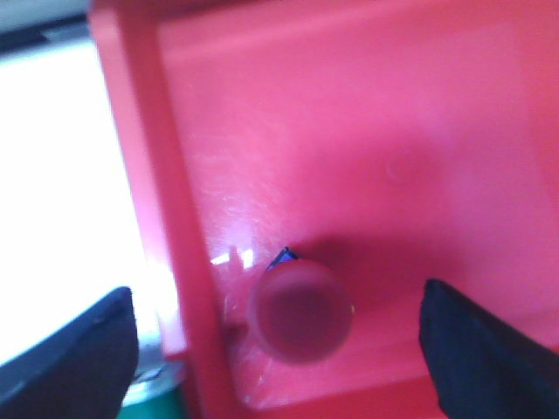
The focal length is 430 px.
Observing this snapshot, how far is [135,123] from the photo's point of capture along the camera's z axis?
0.668 feet

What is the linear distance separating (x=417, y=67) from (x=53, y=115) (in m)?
0.20

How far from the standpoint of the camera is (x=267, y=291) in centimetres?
15.4

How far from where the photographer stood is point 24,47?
237 mm

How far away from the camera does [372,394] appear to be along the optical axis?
219mm

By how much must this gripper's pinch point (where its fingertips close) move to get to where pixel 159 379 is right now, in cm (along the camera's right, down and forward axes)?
(-4.7, 3.6, 4.7)

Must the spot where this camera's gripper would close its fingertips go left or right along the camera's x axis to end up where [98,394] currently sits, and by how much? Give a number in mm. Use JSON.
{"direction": "left", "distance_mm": 41}

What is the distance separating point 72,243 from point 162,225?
0.215 feet

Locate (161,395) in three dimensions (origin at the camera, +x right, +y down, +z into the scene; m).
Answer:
(-0.043, 0.073, 0.161)

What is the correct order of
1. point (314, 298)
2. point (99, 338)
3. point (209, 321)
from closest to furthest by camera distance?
point (99, 338)
point (314, 298)
point (209, 321)

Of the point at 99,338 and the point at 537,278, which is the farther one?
the point at 537,278

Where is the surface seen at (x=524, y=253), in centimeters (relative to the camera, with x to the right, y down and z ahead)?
(13.0, 2.8, 22.7)

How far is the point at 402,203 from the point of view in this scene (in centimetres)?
23.0

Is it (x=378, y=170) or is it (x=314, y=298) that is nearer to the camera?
(x=314, y=298)

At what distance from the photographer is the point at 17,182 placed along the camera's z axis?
0.768 ft

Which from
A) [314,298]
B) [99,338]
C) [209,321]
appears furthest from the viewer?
[209,321]

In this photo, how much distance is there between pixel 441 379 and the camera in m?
0.10

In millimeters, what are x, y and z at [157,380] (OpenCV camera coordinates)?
(-45, 68, 163)

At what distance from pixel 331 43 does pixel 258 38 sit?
0.04 metres

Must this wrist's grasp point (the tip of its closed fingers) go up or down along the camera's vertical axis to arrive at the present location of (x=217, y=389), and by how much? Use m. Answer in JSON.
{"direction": "down", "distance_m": 0.060}

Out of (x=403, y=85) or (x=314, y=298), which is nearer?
(x=314, y=298)

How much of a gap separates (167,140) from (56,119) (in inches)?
2.63

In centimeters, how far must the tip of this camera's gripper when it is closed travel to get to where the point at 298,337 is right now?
3.9

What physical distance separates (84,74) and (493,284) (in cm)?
24.5

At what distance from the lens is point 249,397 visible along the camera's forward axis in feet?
0.74

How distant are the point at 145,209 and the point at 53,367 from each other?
0.428 ft

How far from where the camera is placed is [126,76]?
0.673ft
